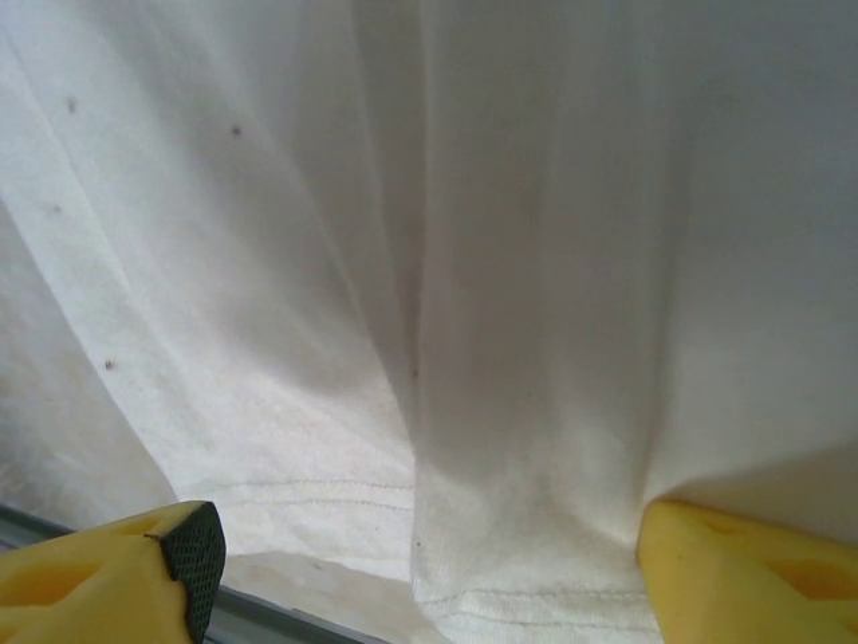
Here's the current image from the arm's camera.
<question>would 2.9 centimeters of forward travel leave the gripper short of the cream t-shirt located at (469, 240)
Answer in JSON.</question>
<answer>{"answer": false}</answer>
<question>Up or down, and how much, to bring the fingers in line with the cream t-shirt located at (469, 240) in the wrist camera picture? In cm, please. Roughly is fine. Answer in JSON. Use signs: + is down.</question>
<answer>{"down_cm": -5}</answer>
